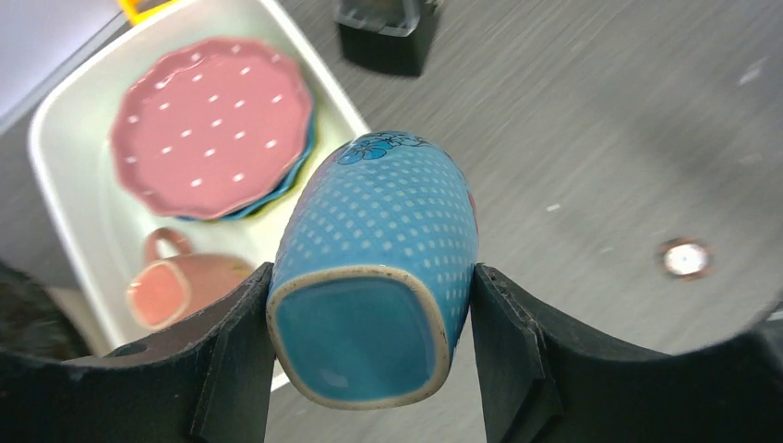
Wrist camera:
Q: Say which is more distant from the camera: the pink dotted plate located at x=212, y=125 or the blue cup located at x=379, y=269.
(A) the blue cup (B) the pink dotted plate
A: B
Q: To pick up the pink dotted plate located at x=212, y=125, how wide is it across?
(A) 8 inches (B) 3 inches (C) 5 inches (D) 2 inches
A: A
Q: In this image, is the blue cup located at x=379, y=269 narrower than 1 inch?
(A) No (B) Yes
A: A
